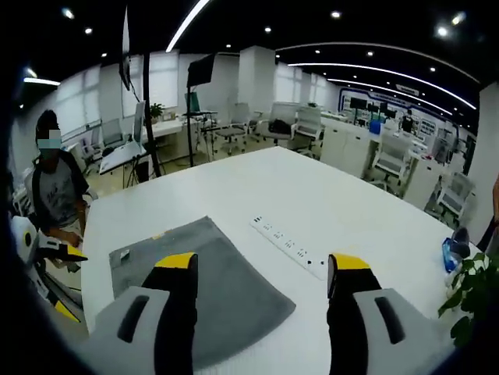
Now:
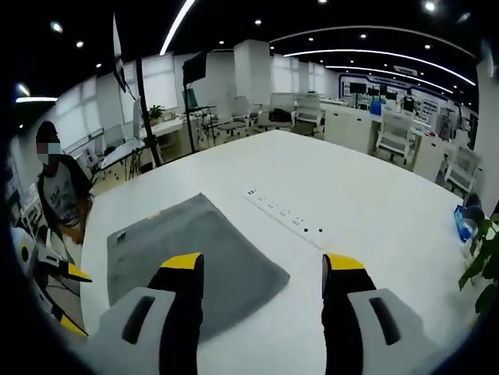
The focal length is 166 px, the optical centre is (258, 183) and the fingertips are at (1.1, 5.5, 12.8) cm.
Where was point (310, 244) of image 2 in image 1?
[313, 276]
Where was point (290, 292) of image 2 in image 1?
[295, 319]
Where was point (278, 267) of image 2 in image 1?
[285, 297]
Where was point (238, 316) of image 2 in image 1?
[246, 341]
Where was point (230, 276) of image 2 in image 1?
[240, 304]
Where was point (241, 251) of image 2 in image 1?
[249, 279]
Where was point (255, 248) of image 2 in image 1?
[263, 278]
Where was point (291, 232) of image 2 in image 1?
[297, 264]
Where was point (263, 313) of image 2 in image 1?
[272, 337]
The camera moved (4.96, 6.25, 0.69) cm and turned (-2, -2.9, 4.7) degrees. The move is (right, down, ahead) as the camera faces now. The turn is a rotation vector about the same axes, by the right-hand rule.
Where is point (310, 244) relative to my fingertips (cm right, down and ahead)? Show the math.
Same point in image 1: (313, 276)
Lens distortion: too large to triangulate
Depth by eye: about 31.0 cm
Right of the camera: about 10.7 cm
Down from the camera: about 12.3 cm
Offset = (right, down, depth) - fingertips = (10.7, 12.3, 31.0) - (1.1, 5.5, 12.8) = (9.6, 6.8, 18.2) cm
Between the fingers? no
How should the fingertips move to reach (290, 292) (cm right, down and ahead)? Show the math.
Same point in image 1: (295, 319)
Lens distortion: too large to triangulate
Depth by eye: about 22.6 cm
Right of the camera: about 5.3 cm
Down from the camera: about 17.9 cm
Offset = (right, down, depth) - fingertips = (5.3, 17.9, 22.6) - (1.1, 5.5, 12.8) = (4.2, 12.4, 9.8) cm
Between the fingers? no
